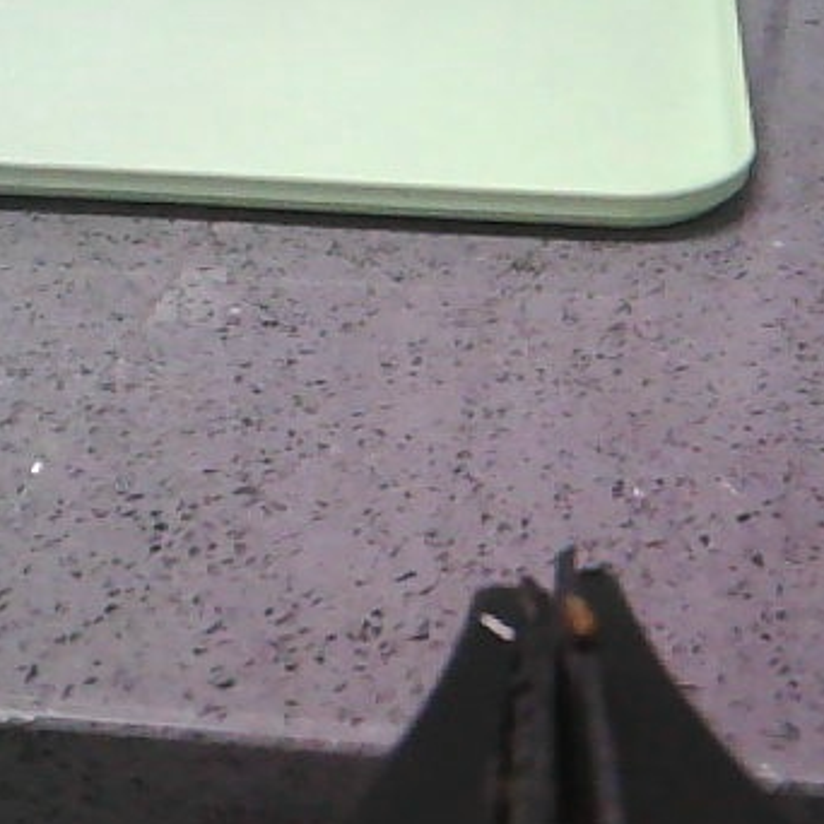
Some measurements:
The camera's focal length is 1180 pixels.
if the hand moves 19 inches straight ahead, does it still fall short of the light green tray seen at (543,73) no
